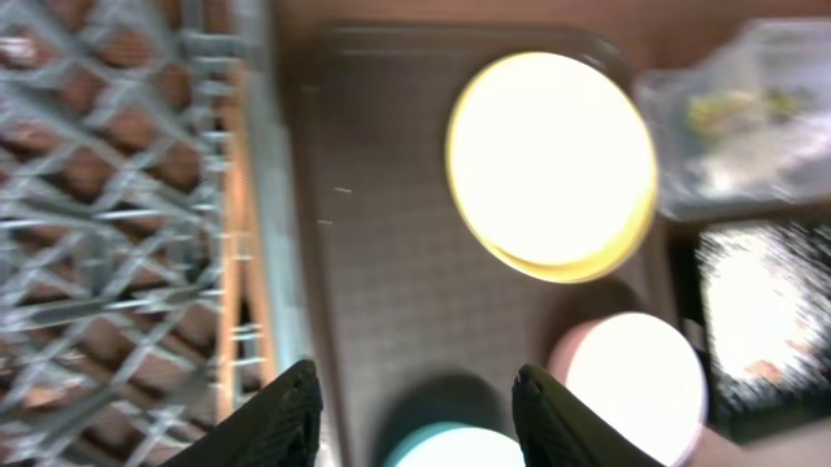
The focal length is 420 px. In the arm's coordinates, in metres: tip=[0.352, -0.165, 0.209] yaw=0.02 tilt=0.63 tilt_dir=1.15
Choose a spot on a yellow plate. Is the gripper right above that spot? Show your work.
Yellow plate: at (552, 169)
Spot straight below the gripper: (327, 313)
Offset right in the picture ~ 0.181 m
Offset up in the picture ~ 0.117 m
Picture right, in the arm's axes = (cos(yaw), sin(yaw)) = (cos(0.02), sin(0.02)) = (1.000, 0.020)
Picture up, in the arm's axes = (-sin(yaw), cos(yaw)) = (-0.020, 1.000)
Move = offset right * picture right + offset up * picture up = 0.181 * (1.000, 0.020) + 0.117 * (-0.020, 1.000) = (0.179, 0.121) m
Goal = tip + move = (0.352, -0.165) + (0.179, 0.121) = (0.531, -0.044) m
Distance to move = sqrt(0.179**2 + 0.121**2) = 0.216 m
Lined up (within 0.02 m)? 0.216 >= 0.02, so no
